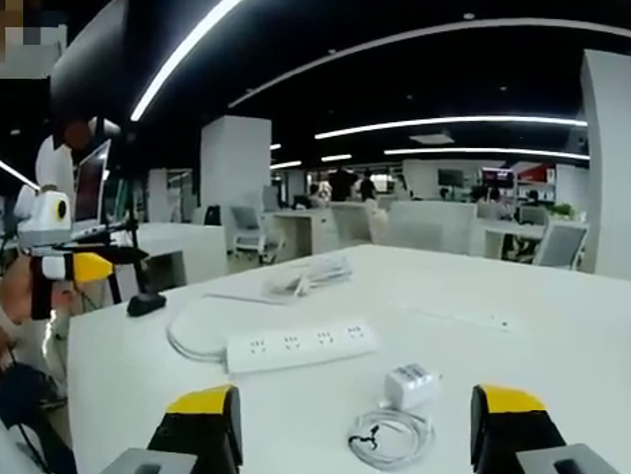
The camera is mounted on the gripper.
> Depth reading at the white power strip at column 299, row 345 in centimeters? A rough figure will do. Spell it out.
thirty-five centimetres
> Estimate how far from the lens the small white charger at column 410, row 386 is. Give it in centimeters. A rough figure will do. Spell it out.
twenty-four centimetres
> Depth of the spot at column 558, row 416 from the viewer in centimeters? A rough figure will do. Spell it out.
seventeen centimetres
> ok so the spot at column 546, row 376 and the spot at column 567, row 160, which one is further away from the camera in this shot
the spot at column 567, row 160
> How far apart, point to point, are the spot at column 567, row 113 and the small white charger at column 410, row 386 in centimeters? A rough figure will do. Spell it out.
four hundred eighty-five centimetres
> Tell me the depth offset from the spot at column 567, row 113 to the spot at column 552, row 137. Give it in centimeters. A rough figure will do. Spell it out.
seventy-six centimetres
